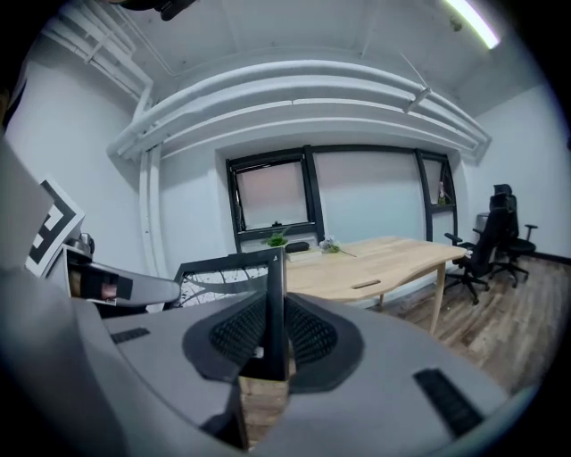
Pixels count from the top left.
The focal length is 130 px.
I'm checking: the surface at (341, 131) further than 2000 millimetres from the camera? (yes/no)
No.
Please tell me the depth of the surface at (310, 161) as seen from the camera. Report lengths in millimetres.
Around 1335 millimetres.
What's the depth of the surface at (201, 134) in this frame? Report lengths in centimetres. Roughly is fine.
Around 106 centimetres.
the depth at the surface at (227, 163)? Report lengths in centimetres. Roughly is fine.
Around 136 centimetres.
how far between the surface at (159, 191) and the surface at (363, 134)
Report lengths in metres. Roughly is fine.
Around 2.29 metres.
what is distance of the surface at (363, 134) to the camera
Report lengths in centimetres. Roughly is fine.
Around 112 centimetres.
